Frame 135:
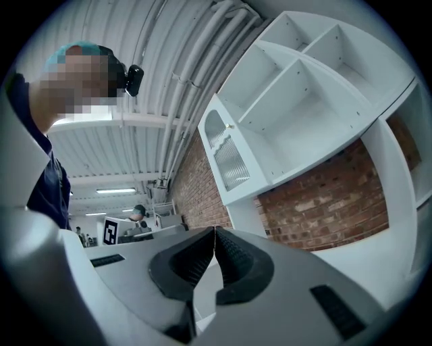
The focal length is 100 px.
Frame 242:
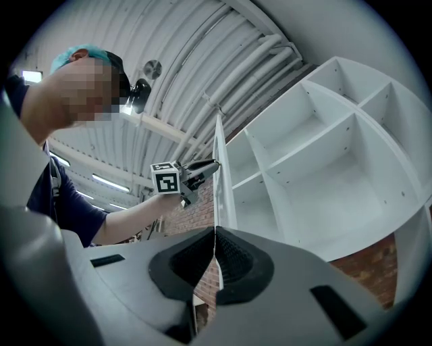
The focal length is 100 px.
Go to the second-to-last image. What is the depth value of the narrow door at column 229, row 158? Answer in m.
0.53
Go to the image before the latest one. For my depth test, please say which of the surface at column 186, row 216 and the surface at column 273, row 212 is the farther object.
surface at column 186, row 216
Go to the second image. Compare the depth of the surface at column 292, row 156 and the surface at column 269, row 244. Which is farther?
surface at column 292, row 156
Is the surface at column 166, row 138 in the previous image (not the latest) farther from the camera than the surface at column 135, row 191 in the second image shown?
No.
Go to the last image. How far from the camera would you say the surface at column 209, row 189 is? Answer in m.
1.20
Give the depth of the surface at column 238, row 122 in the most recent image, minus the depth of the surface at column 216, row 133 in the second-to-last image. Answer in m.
0.58
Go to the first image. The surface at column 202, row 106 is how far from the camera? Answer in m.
1.24
